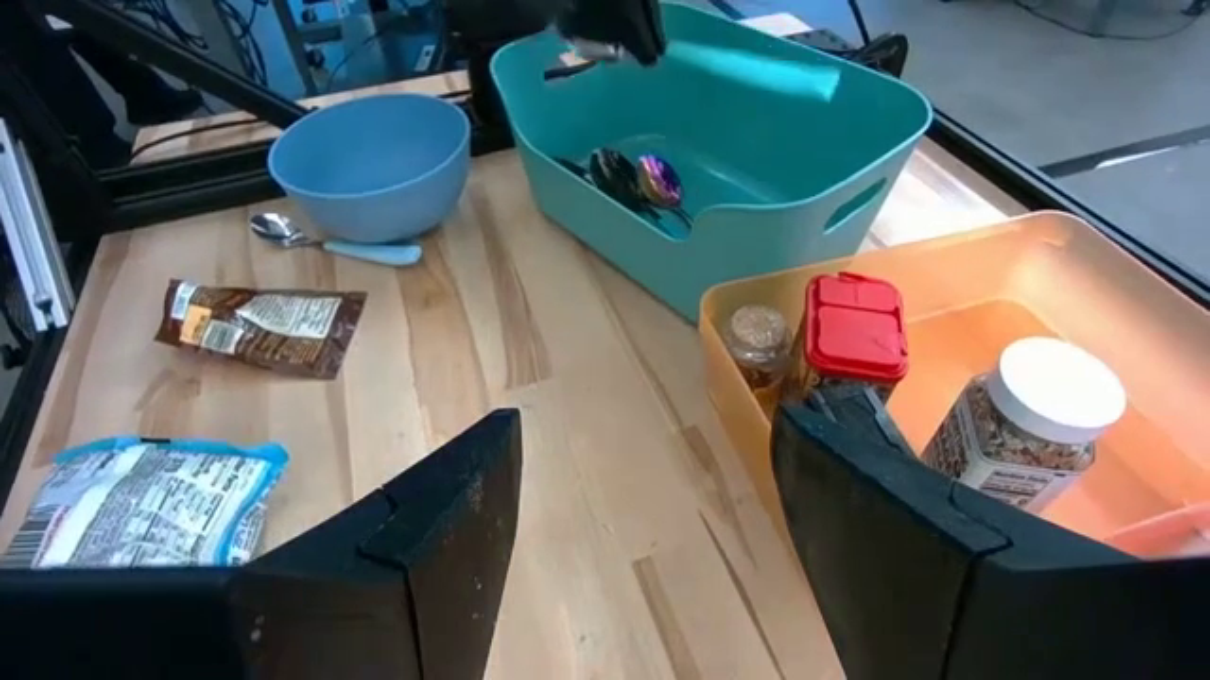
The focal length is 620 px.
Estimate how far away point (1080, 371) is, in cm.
24.5
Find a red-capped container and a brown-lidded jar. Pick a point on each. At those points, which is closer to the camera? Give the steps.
Red-capped container: at (857, 325), depth ≈ 30.1 cm
Brown-lidded jar: at (759, 339), depth ≈ 33.1 cm
Depths: 30.1 < 33.1
Closer to the camera: red-capped container
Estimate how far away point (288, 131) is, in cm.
46.6
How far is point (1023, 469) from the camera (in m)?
0.256
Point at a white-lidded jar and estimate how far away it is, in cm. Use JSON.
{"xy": [1029, 408], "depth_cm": 23.6}
